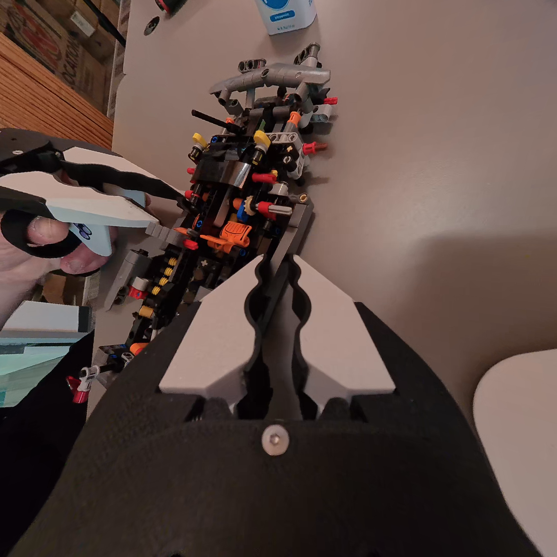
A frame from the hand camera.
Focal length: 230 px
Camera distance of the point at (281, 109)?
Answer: 16.5 cm
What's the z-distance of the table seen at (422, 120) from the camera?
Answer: 15.2 cm
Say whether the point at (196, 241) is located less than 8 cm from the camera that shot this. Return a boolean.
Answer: false
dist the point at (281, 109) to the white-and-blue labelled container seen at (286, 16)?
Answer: 12.8 cm
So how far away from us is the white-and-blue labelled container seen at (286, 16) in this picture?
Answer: 21.2 cm
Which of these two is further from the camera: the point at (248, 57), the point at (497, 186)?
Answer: the point at (248, 57)
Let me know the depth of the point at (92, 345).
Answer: 38.3 cm
